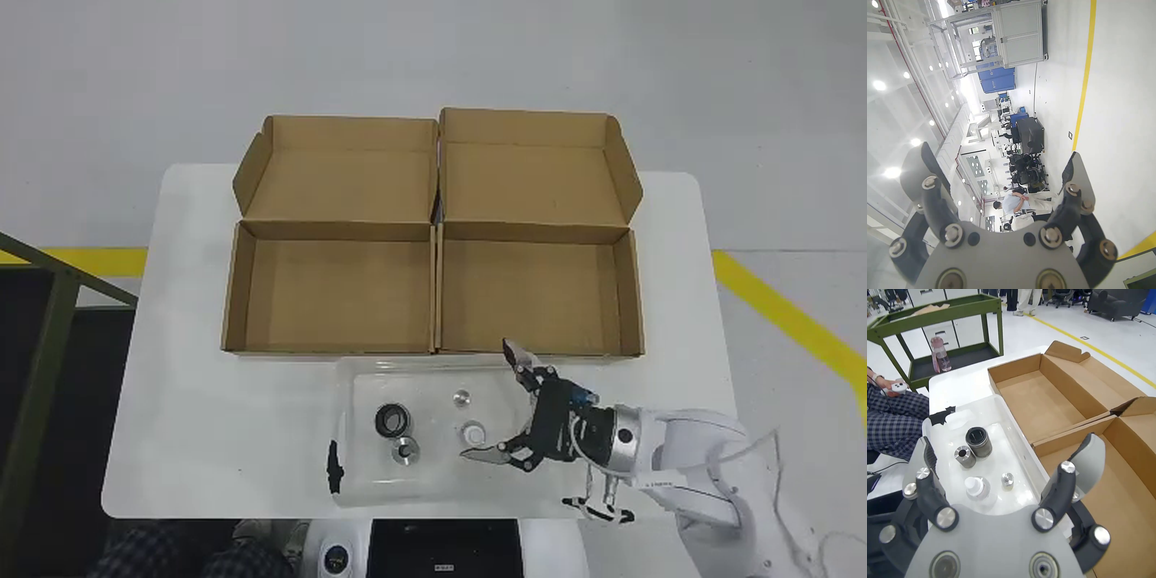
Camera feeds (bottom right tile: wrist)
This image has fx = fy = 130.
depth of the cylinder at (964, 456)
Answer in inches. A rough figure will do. 11in
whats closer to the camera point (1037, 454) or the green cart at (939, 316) point (1037, 454)
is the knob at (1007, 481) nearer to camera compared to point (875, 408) yep
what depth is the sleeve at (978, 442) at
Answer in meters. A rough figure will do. 0.29m
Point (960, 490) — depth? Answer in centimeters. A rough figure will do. 30cm
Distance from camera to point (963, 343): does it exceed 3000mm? nope
